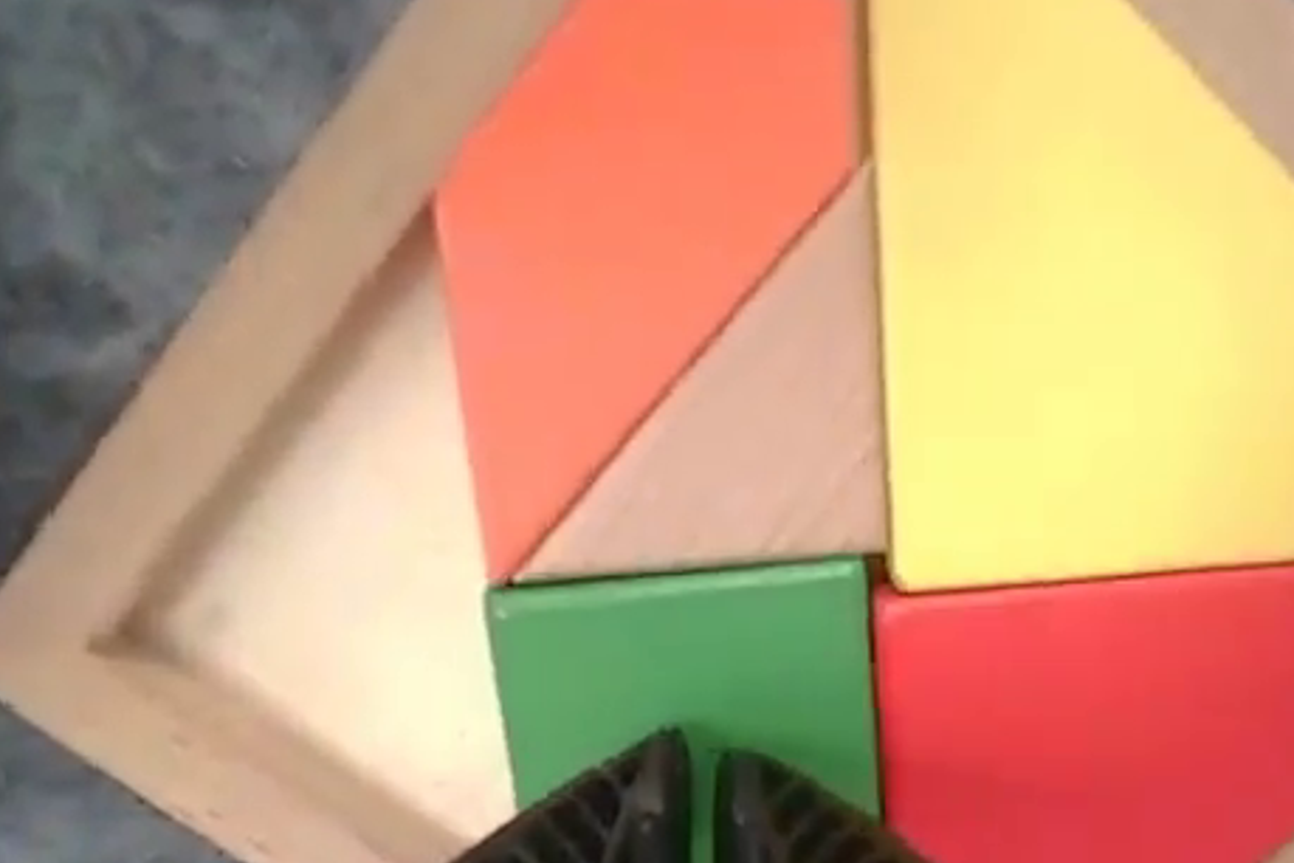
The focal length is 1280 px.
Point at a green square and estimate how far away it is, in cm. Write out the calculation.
Position in the image: (720, 672)
Edges: (507, 753), (875, 719)
Size in pixels = √((875 - 507)² + (753 - 719)²) = 370 px
Physical size ≈ 3.4 cm
Distance = focal length × physical size / size in pixels = 1280 × 3.4 / 370 = 11.8 cm
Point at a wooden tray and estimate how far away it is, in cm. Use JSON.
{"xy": [212, 500], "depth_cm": 11.4}
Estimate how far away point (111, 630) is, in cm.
11.6
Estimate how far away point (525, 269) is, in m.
0.110
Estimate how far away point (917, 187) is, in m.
0.108
